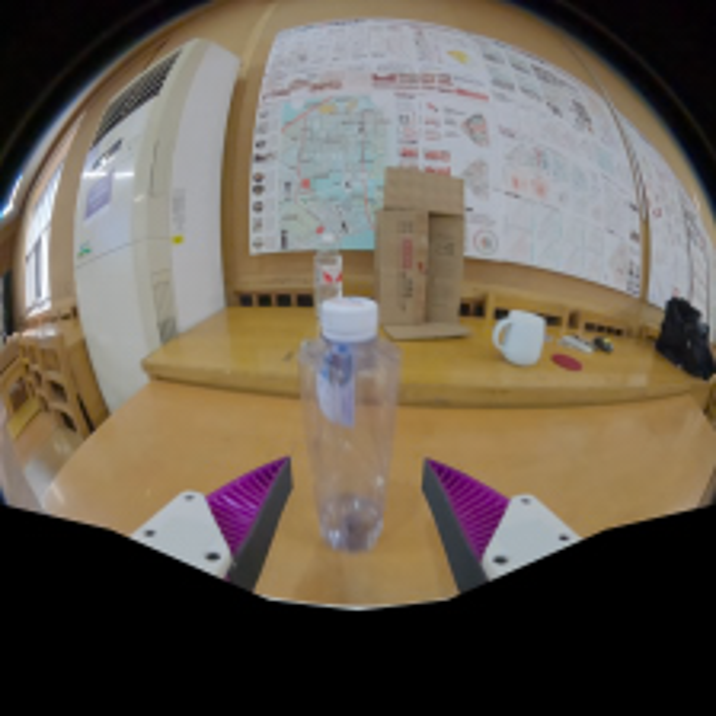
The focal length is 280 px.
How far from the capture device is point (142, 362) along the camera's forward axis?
500mm

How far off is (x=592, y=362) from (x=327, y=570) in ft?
2.43

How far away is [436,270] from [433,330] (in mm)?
168

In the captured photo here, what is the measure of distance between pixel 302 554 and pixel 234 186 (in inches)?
40.72

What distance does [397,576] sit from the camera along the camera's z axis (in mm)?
194

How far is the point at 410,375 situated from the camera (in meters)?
0.47

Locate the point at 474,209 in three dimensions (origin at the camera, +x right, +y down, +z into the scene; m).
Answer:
(0.365, -0.463, 0.734)

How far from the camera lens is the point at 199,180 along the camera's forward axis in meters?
0.61

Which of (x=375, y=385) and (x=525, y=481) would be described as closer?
(x=375, y=385)

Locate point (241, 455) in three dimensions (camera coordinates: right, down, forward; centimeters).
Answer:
(-16.0, 13.4, 34.2)

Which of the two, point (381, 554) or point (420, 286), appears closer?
point (381, 554)

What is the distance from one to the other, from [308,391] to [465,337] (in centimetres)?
58.9

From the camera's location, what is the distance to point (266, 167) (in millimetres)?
743

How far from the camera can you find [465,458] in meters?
0.35

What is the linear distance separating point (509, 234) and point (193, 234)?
0.98 meters

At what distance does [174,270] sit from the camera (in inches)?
23.99

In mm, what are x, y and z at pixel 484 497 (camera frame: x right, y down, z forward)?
(56, 62, 104)

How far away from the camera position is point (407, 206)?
58.8 centimetres

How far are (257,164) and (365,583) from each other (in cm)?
107.9

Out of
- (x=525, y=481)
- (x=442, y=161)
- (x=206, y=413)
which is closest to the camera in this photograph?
(x=525, y=481)

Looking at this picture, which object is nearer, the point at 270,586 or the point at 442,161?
the point at 270,586

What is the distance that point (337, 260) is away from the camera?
2.143ft

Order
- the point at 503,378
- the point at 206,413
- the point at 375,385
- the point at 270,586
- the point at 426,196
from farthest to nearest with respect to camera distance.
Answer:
1. the point at 426,196
2. the point at 503,378
3. the point at 206,413
4. the point at 270,586
5. the point at 375,385
